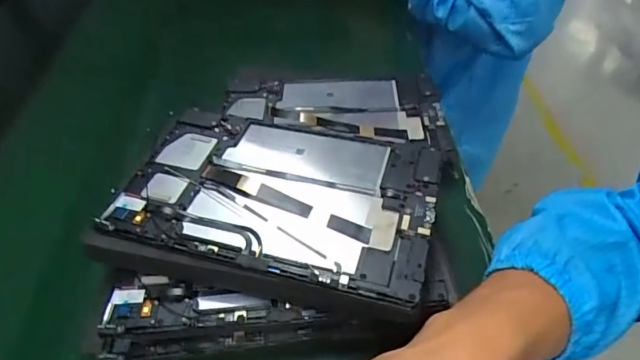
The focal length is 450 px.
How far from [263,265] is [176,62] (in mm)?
965

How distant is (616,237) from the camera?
323 millimetres

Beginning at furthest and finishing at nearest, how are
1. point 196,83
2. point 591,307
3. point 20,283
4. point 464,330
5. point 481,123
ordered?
point 20,283
point 196,83
point 481,123
point 591,307
point 464,330

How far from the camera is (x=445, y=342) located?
261 millimetres

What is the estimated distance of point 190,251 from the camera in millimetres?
318

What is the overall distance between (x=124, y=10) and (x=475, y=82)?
2.521 feet

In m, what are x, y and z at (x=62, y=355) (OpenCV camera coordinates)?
(-0.837, 0.570, 1.467)

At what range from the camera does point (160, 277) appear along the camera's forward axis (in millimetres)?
334

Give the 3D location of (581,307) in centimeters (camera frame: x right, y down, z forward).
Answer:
(17.2, 8.4, 29.7)

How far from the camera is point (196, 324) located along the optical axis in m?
0.31

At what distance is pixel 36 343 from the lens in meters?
1.43

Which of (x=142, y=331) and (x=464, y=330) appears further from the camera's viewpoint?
(x=142, y=331)

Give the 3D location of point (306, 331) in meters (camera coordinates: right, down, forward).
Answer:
(-0.009, 0.107, 0.319)

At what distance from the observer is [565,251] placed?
1.010 ft

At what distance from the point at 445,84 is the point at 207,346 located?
626 mm

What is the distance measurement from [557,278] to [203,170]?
0.904ft

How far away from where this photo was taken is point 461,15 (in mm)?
640

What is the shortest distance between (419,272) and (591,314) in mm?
117

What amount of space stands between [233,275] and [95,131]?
1212mm

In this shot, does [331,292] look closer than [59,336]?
Yes

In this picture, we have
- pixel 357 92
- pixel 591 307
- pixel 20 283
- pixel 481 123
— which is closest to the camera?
pixel 591 307

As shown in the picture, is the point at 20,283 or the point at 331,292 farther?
the point at 20,283

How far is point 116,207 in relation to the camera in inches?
13.71
